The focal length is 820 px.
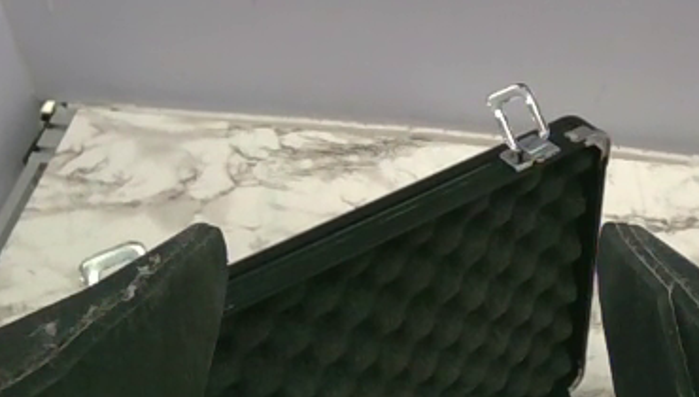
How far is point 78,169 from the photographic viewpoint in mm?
723

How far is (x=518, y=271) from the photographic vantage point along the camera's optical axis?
1.497 feet

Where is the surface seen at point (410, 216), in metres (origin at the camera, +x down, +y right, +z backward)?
(0.008, 0.029, -0.379)

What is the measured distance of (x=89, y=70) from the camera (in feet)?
2.51

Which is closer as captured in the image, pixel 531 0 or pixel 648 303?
pixel 648 303

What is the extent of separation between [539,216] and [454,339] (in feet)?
0.27

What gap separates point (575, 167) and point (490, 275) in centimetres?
7.5

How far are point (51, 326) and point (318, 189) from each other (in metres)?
0.61

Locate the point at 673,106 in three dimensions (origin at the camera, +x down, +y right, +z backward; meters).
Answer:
(-0.083, 0.294, -0.709)

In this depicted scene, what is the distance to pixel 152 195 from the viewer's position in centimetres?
70.4

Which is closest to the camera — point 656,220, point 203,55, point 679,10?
point 679,10

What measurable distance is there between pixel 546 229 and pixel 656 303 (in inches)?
13.81

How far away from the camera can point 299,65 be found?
731 mm

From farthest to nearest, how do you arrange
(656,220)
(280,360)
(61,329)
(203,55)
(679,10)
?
(203,55) > (656,220) > (679,10) > (280,360) > (61,329)

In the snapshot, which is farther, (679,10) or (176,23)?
(176,23)

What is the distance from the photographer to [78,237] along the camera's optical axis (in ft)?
2.21

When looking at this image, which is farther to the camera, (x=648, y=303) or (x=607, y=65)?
(x=607, y=65)

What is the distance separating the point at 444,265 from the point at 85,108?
47.5cm

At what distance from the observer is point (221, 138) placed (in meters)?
0.75

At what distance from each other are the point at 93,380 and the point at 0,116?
2.293 ft

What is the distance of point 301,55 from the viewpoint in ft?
2.37

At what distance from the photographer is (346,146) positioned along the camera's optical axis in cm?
74.4

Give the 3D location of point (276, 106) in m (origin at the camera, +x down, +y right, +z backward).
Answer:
(-0.086, -0.065, -0.770)
